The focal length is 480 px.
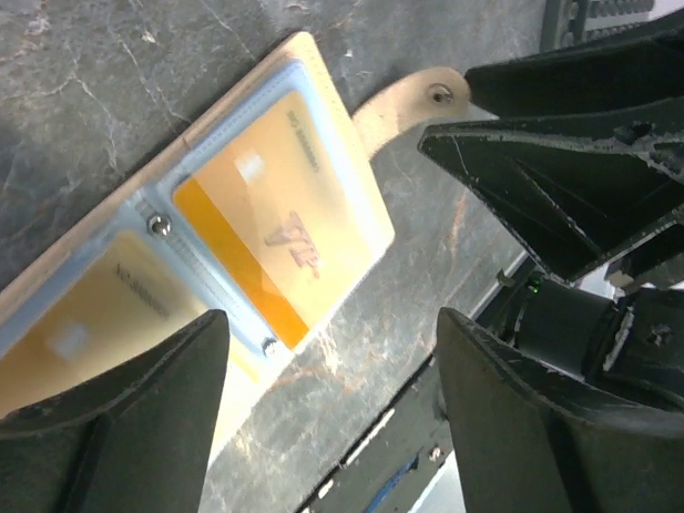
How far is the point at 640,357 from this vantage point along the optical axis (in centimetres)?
29.5

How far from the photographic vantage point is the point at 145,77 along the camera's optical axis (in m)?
0.129

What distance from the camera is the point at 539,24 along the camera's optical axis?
285 millimetres

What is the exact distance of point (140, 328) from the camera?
140 millimetres

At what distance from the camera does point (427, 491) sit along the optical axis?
365 mm

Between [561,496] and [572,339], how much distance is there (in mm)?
299

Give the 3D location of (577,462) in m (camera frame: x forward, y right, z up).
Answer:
(0.062, 0.031, -0.027)

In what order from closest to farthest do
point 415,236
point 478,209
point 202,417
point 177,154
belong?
point 202,417, point 177,154, point 415,236, point 478,209

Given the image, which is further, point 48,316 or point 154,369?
point 48,316

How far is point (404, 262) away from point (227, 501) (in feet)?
0.457

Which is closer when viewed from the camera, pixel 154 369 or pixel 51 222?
pixel 154 369

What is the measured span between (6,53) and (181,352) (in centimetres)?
7.7

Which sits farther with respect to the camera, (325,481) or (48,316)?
(325,481)

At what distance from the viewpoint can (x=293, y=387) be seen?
214mm

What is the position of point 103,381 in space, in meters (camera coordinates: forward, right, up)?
(0.090, -0.045, -0.024)

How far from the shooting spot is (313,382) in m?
0.224

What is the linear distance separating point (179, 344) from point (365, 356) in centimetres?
15.2

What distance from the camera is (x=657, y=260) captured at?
0.159 metres

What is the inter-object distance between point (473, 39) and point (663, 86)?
98mm

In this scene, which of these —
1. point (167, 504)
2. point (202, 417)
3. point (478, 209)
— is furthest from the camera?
point (478, 209)

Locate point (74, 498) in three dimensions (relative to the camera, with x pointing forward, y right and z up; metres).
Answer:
(0.061, -0.034, -0.031)

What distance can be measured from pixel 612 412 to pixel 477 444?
0.132ft

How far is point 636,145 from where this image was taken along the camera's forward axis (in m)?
0.132
